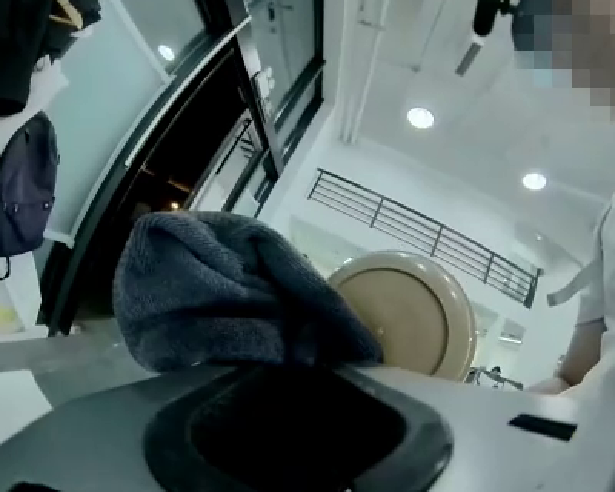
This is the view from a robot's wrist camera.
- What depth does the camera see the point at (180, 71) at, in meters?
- Approximately 1.214 meters.
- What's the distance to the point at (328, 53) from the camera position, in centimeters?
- It's roughly 308.5 centimeters from the lens.
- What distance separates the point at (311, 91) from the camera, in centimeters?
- The point at (311, 91) sits about 370.3 centimeters away.
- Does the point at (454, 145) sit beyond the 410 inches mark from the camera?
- no
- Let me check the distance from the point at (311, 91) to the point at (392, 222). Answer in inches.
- 119.9 inches
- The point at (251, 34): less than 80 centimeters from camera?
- no
